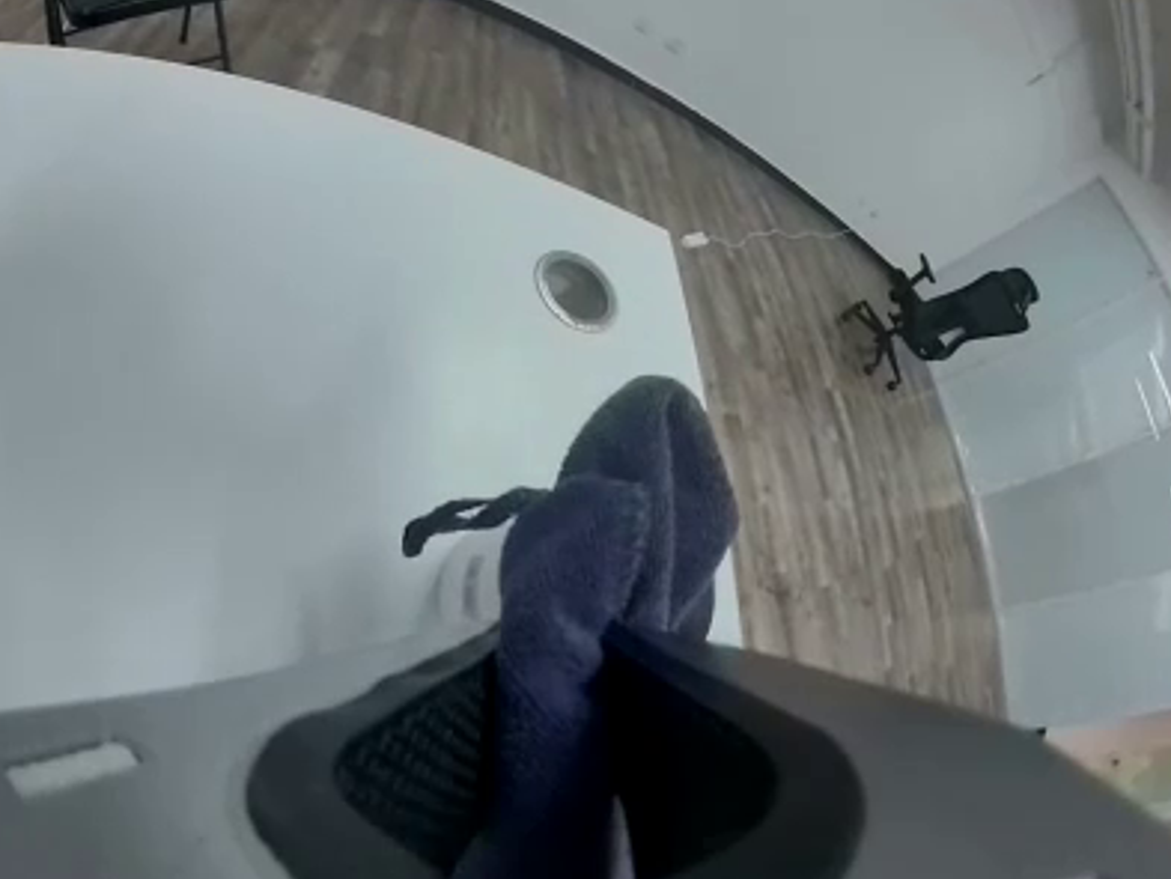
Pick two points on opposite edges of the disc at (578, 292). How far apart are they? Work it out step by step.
Actual span ≈ 6.4 cm
Opposite edges: (542, 256), (609, 323)
Span in pixels = √((609 − 542)² + (323 − 256)²) = 95 px
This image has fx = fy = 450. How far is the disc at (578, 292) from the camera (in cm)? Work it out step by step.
Distance from the camera = focal length × actual span ÷ span in pixels = 450 × 6.4 ÷ 95 = 30.3 cm
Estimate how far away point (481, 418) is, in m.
0.228
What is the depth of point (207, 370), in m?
0.168
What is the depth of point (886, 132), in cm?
232.7
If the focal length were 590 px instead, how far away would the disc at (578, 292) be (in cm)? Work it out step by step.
Distance from the camera = focal length × actual span ÷ span in pixels = 590 × 6.4 ÷ 95 = 39.7 cm
